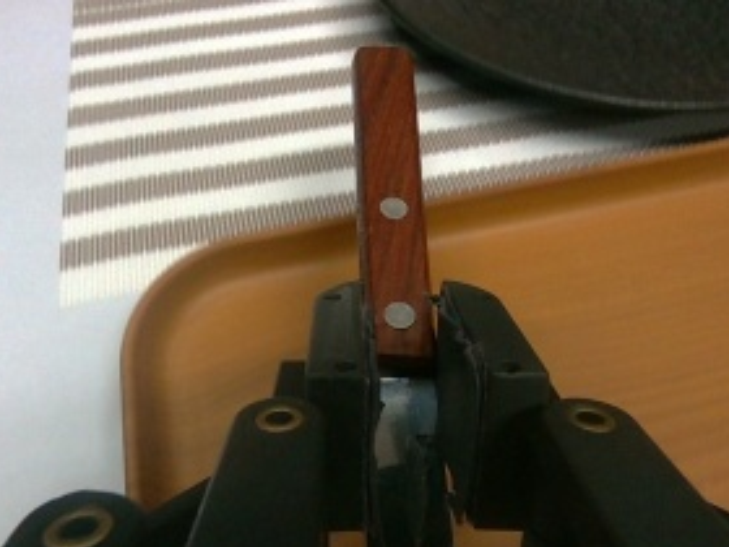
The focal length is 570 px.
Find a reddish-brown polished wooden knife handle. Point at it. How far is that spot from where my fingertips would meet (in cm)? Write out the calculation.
Where the fingertips would meet: at (397, 350), depth ≈ 11.4 cm
Reddish-brown polished wooden knife handle: at (389, 157), depth ≈ 11.9 cm
Forward = object depth - fingertip depth = 11.9 - 11.4 = 0.5 cm
Right of the fingertips ≈ -0.1 cm
Down from the fingertips ≈ -4.0 cm
Total distance = √(forward² + right² + down²) = √(0.5² + (-0.1)² + (-4.0)²) = 4.0 cm
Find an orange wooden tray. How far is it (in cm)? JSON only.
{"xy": [691, 266], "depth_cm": 16.7}
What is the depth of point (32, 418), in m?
0.147
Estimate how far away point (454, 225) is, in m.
0.171
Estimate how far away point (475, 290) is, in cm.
9.8
